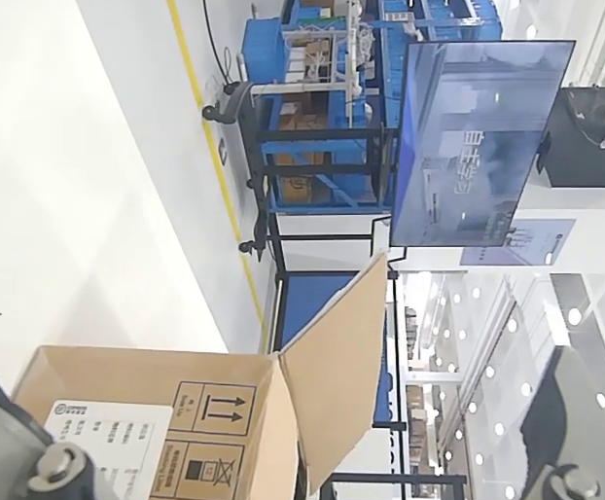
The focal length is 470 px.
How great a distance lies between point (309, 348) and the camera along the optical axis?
0.344 meters

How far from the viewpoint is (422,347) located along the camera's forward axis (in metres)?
6.730

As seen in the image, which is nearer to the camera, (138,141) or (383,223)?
(138,141)

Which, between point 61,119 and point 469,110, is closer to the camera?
point 61,119

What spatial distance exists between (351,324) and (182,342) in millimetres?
252

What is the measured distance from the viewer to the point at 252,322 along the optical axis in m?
3.439

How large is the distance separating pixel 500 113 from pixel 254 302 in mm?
2026

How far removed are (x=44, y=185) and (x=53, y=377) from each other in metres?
0.128

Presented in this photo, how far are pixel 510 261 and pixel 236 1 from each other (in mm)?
2868

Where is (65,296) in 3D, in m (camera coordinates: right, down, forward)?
(-0.170, 0.033, 0.338)

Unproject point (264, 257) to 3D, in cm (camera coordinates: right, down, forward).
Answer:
(-30.6, 6.2, 379.2)

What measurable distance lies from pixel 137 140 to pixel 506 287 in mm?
6043

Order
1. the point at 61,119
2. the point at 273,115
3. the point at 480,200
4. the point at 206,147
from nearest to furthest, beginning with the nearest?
the point at 61,119 → the point at 206,147 → the point at 480,200 → the point at 273,115

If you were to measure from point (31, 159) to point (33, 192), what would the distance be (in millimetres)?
21

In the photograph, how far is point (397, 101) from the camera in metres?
3.597

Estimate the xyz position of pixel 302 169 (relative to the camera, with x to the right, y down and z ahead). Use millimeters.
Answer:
(-1, -529, 3267)

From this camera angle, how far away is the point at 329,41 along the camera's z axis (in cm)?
380.7

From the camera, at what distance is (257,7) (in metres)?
3.782

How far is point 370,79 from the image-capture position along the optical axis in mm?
3964

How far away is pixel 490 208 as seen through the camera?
3103mm

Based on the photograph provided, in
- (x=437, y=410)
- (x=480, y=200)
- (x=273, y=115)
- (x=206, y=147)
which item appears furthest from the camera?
(x=437, y=410)

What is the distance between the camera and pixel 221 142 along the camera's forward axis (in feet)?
9.168

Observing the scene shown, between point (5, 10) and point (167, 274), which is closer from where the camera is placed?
point (5, 10)
